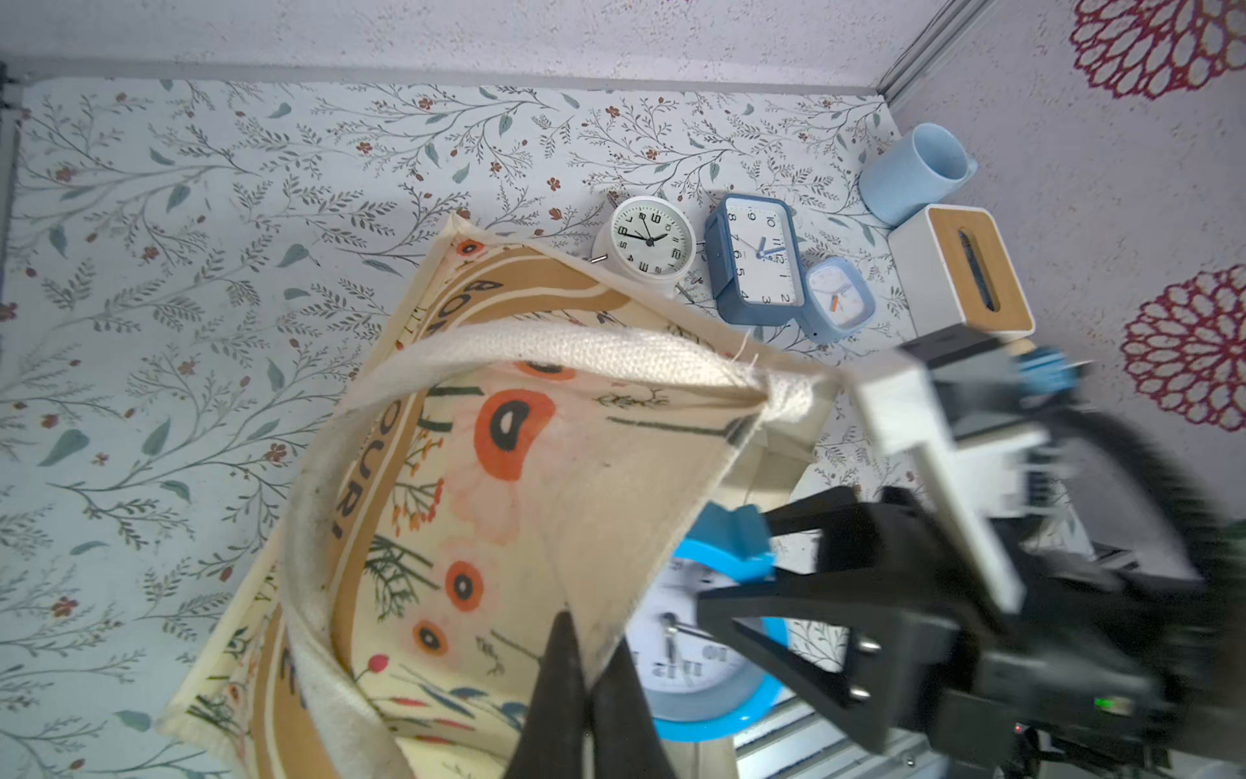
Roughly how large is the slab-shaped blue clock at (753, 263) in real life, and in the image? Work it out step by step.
True span ≈ 15.2 cm
Edge pixels: (742, 195), (764, 325)
Span in the image = √((764 − 742)² + (325 − 195)²) = 132 px
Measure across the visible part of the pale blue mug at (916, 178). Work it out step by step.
True span ≈ 8.9 cm
Edge pixels: (893, 147), (934, 202)
Span in the image = √((934 − 893)² + (202 − 147)²) = 69 px
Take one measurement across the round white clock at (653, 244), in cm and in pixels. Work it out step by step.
True span ≈ 9.7 cm
Edge pixels: (610, 218), (689, 265)
Span in the image = √((689 − 610)² + (265 − 218)²) = 92 px
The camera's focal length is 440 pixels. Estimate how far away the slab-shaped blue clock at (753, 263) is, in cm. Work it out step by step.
Depth = focal length × true span ÷ span in the image = 440 × 15.2 ÷ 132 = 50.7 cm
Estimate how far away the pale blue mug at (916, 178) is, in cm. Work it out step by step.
Depth = focal length × true span ÷ span in the image = 440 × 8.9 ÷ 69 = 56.8 cm
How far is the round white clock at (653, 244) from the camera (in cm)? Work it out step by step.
Depth = focal length × true span ÷ span in the image = 440 × 9.7 ÷ 92 = 46.4 cm
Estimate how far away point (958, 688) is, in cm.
14.8
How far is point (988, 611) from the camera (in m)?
0.157
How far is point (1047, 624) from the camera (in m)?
0.153
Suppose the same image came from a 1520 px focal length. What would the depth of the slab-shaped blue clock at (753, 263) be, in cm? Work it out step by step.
Depth = focal length × true span ÷ span in the image = 1520 × 15.2 ÷ 132 = 175.0 cm
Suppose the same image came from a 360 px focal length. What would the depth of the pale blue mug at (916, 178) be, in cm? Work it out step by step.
Depth = focal length × true span ÷ span in the image = 360 × 8.9 ÷ 69 = 46.4 cm
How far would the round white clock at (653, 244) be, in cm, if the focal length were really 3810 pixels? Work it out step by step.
Depth = focal length × true span ÷ span in the image = 3810 × 9.7 ÷ 92 = 401.7 cm
